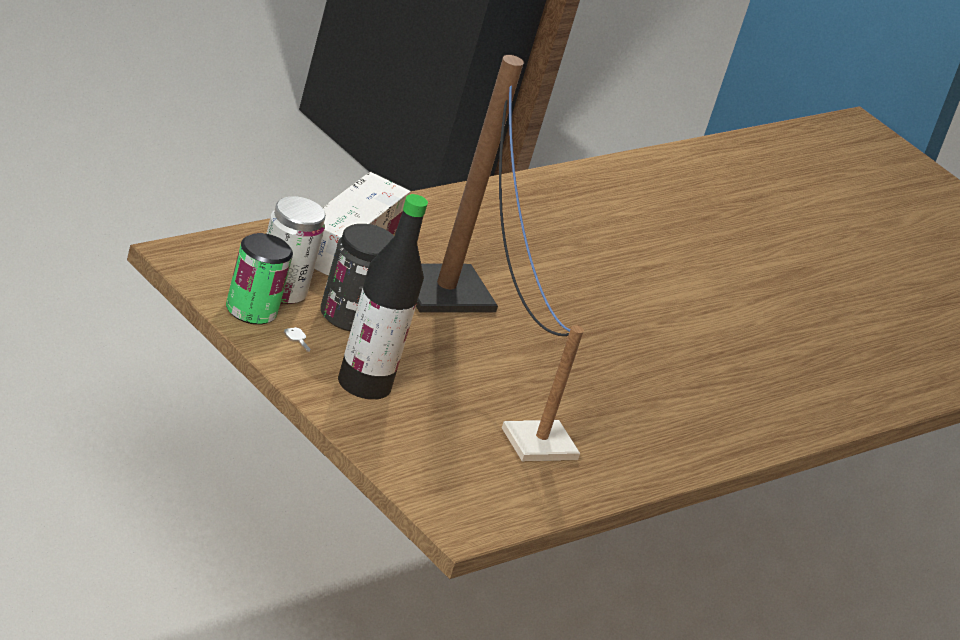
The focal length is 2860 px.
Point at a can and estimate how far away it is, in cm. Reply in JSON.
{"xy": [259, 278], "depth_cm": 395.5}
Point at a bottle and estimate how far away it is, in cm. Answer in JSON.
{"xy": [385, 309], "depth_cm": 383.9}
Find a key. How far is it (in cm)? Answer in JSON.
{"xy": [296, 336], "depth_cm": 399.6}
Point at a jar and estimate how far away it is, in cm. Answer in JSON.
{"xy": [302, 239], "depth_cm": 400.1}
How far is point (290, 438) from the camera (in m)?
4.85
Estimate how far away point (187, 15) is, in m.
6.05
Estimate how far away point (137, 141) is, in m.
5.55
